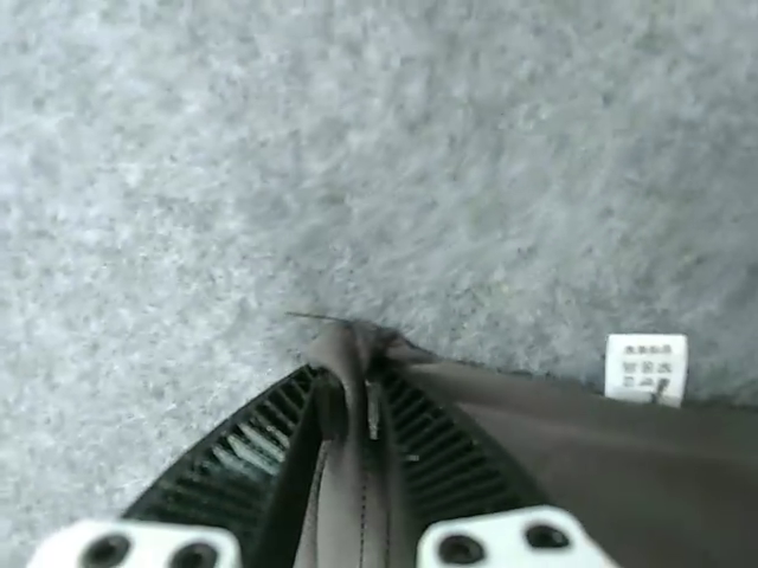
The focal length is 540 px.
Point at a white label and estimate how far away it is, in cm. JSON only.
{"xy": [646, 368], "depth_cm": 11.5}
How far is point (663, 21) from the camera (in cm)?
9.3
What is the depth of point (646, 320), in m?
0.112
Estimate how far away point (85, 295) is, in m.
0.121
